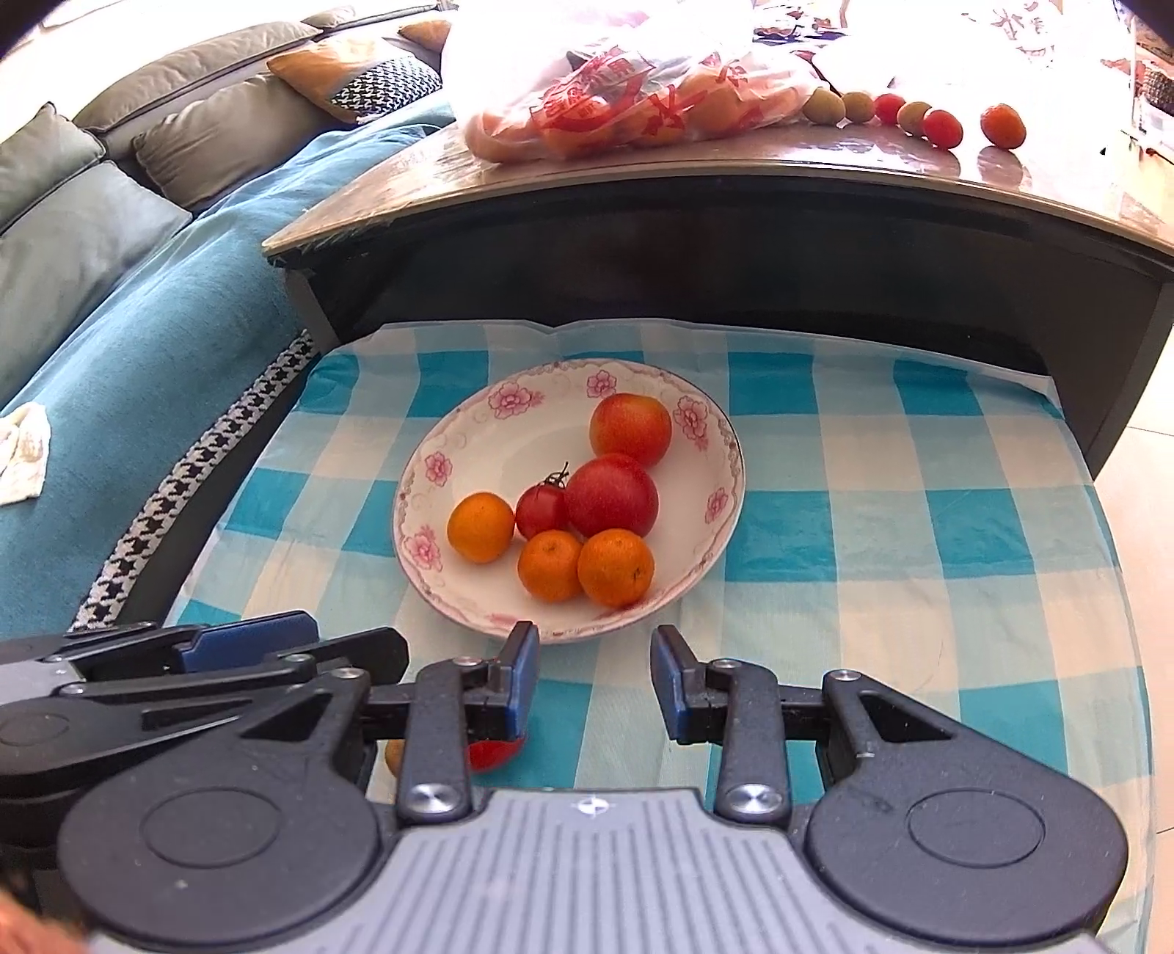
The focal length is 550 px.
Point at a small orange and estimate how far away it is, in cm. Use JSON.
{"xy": [548, 564], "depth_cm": 25.0}
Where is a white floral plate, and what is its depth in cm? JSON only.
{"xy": [519, 428], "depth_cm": 33.5}
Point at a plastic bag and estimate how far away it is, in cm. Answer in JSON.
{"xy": [540, 78], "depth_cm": 24.6}
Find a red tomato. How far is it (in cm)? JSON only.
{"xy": [939, 127], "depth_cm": 21.9}
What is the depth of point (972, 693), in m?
0.192
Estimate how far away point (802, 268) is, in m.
0.282
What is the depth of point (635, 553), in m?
0.235
